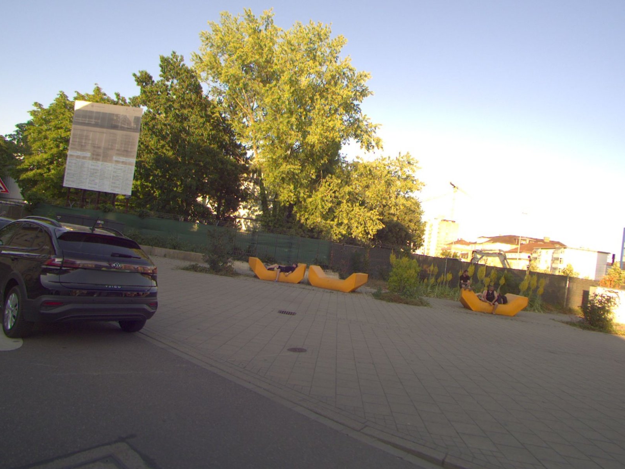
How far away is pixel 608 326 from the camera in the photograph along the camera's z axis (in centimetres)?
1709

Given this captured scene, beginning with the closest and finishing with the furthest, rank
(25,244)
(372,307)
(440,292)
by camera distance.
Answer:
(25,244) → (372,307) → (440,292)

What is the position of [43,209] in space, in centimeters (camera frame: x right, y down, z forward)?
(-1795, -160, 2569)

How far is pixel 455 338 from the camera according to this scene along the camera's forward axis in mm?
9813

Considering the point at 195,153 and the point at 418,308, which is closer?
the point at 418,308

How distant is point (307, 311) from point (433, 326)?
3.82 metres

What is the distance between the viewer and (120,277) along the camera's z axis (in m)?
5.09

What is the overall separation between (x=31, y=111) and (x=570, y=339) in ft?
172

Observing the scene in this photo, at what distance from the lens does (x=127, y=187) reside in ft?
88.8

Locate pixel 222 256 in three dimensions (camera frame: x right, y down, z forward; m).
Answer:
(-4.38, 1.03, 18.75)

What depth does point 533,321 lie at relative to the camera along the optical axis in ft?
53.8

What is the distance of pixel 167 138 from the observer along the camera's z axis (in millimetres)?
33606

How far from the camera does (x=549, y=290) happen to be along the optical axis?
2385 cm

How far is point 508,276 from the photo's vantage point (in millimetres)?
22571

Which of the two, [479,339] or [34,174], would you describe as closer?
[479,339]

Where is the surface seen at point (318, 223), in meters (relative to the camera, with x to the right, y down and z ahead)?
(0.54, -0.99, 36.64)

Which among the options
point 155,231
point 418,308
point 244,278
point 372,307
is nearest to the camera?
point 372,307

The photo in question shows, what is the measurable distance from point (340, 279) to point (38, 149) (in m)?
41.9

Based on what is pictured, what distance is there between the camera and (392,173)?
3755cm

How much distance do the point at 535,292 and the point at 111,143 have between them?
2985cm

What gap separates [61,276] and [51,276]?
0.11 metres

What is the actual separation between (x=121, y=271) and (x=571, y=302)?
26564mm

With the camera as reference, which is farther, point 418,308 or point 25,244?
point 418,308
